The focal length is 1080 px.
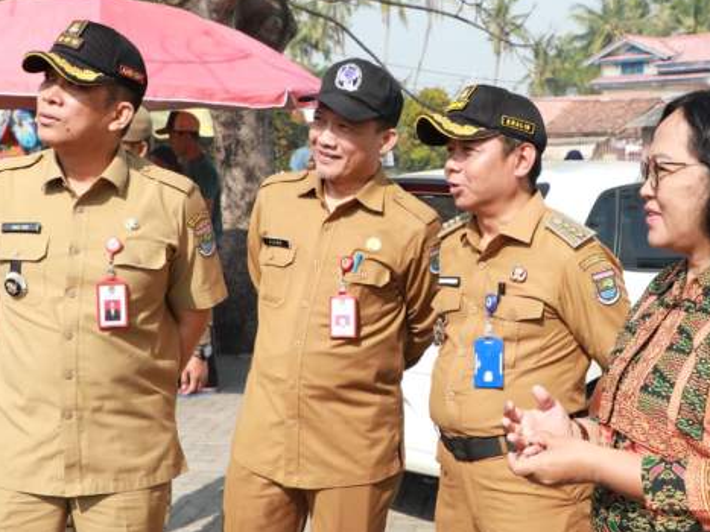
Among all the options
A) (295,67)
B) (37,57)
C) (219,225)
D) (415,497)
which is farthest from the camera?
(219,225)

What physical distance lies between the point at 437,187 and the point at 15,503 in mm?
3038

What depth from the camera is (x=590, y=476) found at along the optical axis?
5.90 ft

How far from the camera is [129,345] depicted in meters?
2.85

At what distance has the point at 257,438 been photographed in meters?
3.09

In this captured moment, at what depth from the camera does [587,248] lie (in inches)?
113

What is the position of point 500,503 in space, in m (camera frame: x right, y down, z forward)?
(0.36, 0.59, 2.69)

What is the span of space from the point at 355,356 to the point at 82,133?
3.13ft

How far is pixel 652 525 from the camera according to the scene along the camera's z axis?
1890mm

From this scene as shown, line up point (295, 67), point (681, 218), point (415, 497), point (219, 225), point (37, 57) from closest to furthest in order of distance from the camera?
point (681, 218) → point (37, 57) → point (415, 497) → point (295, 67) → point (219, 225)

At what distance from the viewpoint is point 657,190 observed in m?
1.92

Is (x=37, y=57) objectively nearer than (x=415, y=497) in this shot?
Yes

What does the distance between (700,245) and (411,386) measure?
3.23 meters

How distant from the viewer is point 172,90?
20.3 feet

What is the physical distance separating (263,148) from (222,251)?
4.82 ft

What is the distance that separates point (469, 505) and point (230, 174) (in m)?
8.11

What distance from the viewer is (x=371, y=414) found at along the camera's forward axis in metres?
3.08

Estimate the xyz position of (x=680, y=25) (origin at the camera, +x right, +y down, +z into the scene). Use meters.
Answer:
(23.56, -17.46, 77.44)

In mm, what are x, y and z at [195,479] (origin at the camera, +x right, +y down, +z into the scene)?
(-895, 1200, 6141)

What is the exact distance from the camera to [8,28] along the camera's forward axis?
241 inches

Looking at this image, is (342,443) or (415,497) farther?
(415,497)

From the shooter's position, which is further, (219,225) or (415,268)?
(219,225)

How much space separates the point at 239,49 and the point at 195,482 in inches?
106
